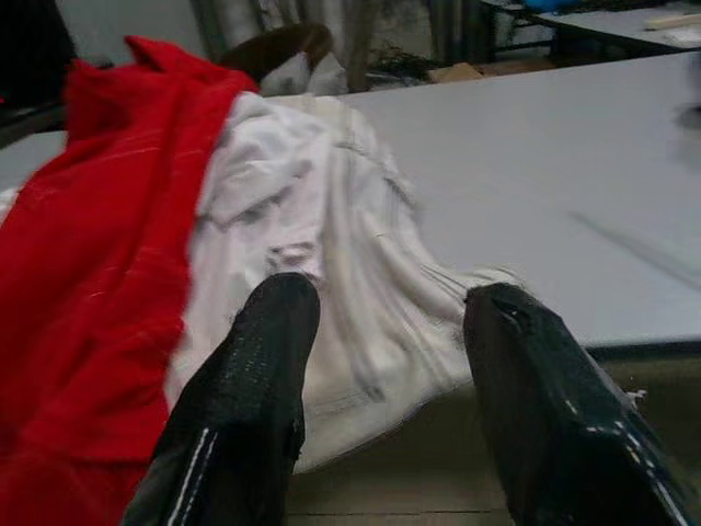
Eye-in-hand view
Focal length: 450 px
[request] Give me the direct distance from the point at (330, 349) to the point at (208, 216).
[1] 6.0 cm [2] 13.1 cm [3] 8.8 cm [4] 19.3 cm
[reply] [2] 13.1 cm
[request] Please compare the point at (32, 350) and the point at (208, 216) and say which is nearer to the camera.
[1] the point at (208, 216) [2] the point at (32, 350)
[reply] [2] the point at (32, 350)
[request] which one is more distant the point at (210, 411) or the point at (651, 319)
[1] the point at (651, 319) [2] the point at (210, 411)
[reply] [1] the point at (651, 319)
